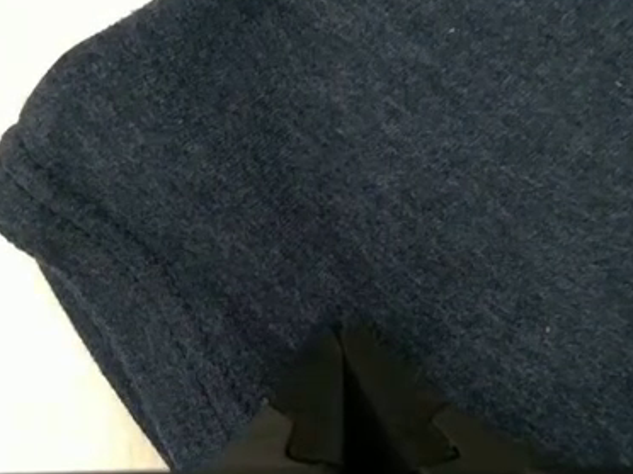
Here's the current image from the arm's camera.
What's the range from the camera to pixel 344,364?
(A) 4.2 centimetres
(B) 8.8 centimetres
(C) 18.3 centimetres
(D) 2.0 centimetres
B
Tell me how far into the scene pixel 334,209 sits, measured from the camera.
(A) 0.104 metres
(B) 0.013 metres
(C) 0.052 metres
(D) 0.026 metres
A
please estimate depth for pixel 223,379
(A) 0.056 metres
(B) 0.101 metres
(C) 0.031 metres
B
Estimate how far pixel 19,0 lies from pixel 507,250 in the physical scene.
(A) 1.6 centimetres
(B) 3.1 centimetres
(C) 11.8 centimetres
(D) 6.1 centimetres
C
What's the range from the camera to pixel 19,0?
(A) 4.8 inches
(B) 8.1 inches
A
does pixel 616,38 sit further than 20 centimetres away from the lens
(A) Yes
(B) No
B
